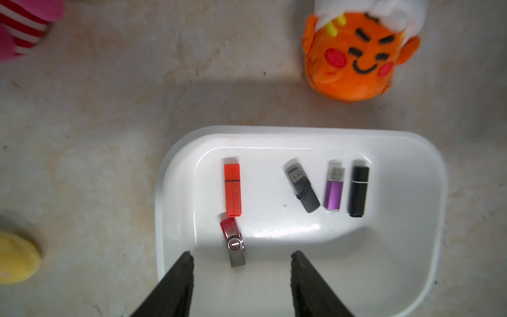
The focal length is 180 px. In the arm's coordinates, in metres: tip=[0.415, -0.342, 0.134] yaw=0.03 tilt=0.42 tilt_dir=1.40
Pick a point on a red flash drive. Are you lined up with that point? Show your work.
Red flash drive: pixel (231, 168)
Where the gripper would land: (239, 200)
Gap right in the picture ~ -0.009 m
Gap up in the picture ~ 0.033 m
Picture right, in the arm's axes = (cos(yaw), sin(yaw)) = (cos(0.03), sin(0.03)) = (1.000, 0.030)
Picture up, in the arm's axes = (-sin(yaw), cos(yaw)) = (-0.030, 1.000)
Move = gap right * picture right + gap up * picture up = -0.009 * (1.000, 0.030) + 0.033 * (-0.030, 1.000) = (-0.010, 0.033) m
Target = tip + move = (0.415, -0.342) + (-0.010, 0.033) = (0.405, -0.309) m
Length of the move = sqrt((-0.010)**2 + 0.033**2) = 0.034 m
Lined up (within 0.02 m)? 0.034 >= 0.02, so no
